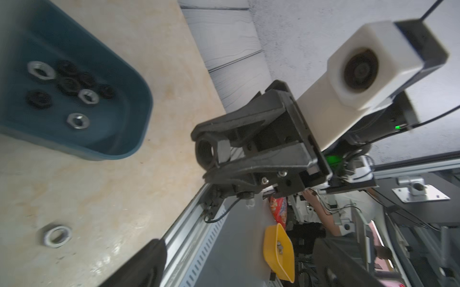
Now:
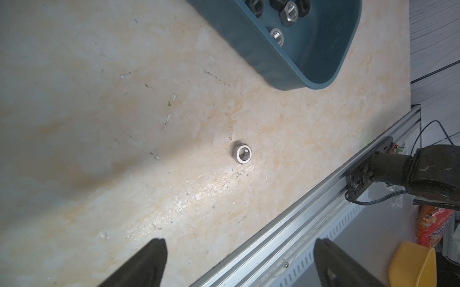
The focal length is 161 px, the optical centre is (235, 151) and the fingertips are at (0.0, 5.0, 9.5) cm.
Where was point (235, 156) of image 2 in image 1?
[45, 243]
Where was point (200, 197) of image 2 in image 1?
out of view
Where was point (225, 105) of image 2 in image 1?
[16, 196]
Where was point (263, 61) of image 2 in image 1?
[59, 146]
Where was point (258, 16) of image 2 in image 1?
[48, 107]
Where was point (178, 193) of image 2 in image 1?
out of view
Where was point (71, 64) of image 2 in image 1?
out of view
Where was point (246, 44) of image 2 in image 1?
[29, 137]
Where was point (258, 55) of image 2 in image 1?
[49, 143]
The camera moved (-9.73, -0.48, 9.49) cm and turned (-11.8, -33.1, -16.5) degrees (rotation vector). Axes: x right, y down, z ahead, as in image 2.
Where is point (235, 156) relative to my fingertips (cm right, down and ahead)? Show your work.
Match in image 1: (45, 243)
Lens distortion: small
Corrected for the turn = (45, 243) rotated by (11.8, 33.1, 16.5) degrees = (184, 156)
Disparity in x = 184 − 235 = -51 px
Pixels from centre = 184 − 235 = -51 px
Depth = (focal length × move right − pixels from centre × move ahead) / disparity = (161 × (-9.73) − (-51) × 9.49) / (-51) = (-1566.53 − (-483.99)) / (-51) = -1082.54 / (-51) = 21.2 cm
Right of the camera = (x − centre x) × depth / focal length = (235 − 235) × 21.2 / 161 = 0.0 cm
Down from the camera = (y − centre y) × depth / focal length = (156 − 151) × 21.2 / 161 = 0.7 cm
Offset = (right, down, depth) − fingertips = (0.0, 0.7, 21.2) − (0.0, 5.0, 9.5) = (0.0, -4.3, 11.7) cm
Between the fingers? no
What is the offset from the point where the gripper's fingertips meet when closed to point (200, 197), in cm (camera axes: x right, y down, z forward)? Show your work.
Match in image 1: out of view, so can't triangulate
Estimated depth ≈ 20.2 cm
Right of the camera ≈ -4.4 cm
Down from the camera ≈ 5.4 cm
Offset = (right, down, depth) − fingertips = (-4.4, 5.4, 20.2) − (0.0, 5.0, 9.5) = (-4.4, 0.4, 10.7) cm
Between the fingers? no
